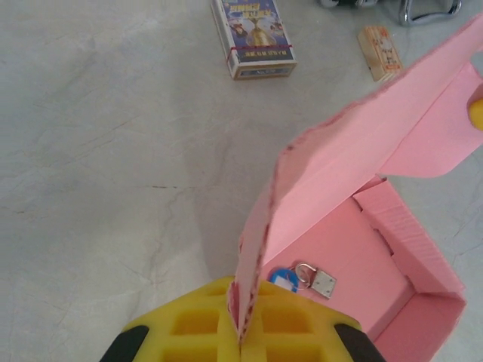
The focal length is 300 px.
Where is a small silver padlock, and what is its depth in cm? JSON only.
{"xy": [314, 278], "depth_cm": 23.0}
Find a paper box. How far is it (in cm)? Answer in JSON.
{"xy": [425, 128], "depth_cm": 17.3}
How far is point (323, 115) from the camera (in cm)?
28.2
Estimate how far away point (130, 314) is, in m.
0.194
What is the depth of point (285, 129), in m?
0.267
